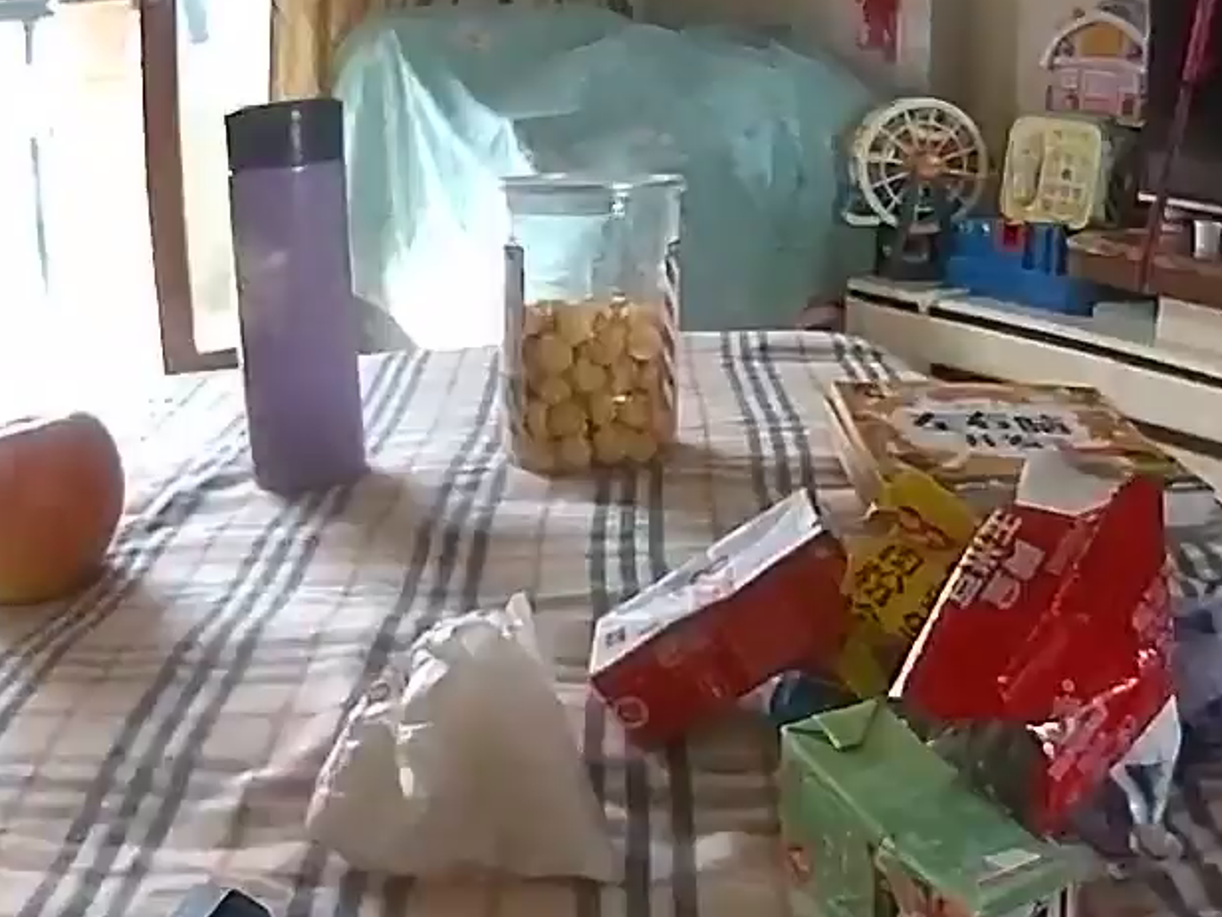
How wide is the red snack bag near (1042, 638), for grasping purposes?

60 millimeters

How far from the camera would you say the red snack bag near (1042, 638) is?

264 millimeters

